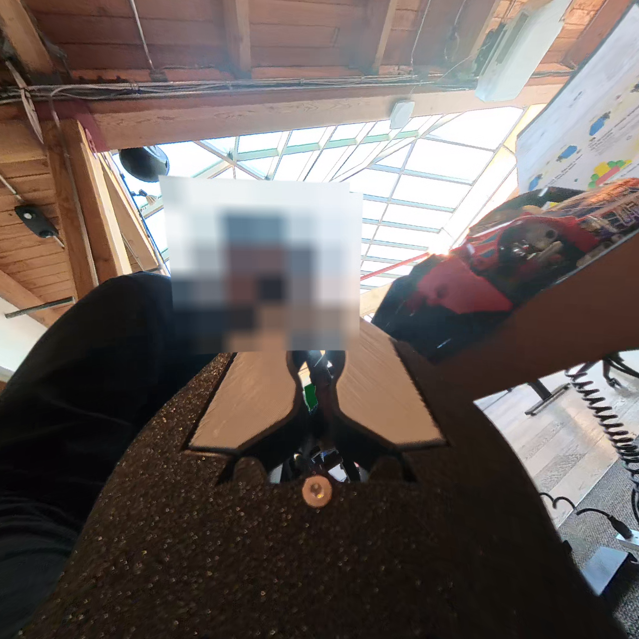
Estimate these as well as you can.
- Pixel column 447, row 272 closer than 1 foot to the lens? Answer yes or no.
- Yes
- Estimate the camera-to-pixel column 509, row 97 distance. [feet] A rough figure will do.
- 9 feet
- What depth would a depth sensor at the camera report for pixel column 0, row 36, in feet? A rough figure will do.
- 5 feet
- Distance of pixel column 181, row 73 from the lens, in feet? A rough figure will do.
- 7 feet
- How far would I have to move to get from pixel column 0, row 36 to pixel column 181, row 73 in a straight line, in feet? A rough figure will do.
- 3 feet
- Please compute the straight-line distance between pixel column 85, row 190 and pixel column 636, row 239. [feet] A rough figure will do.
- 6 feet
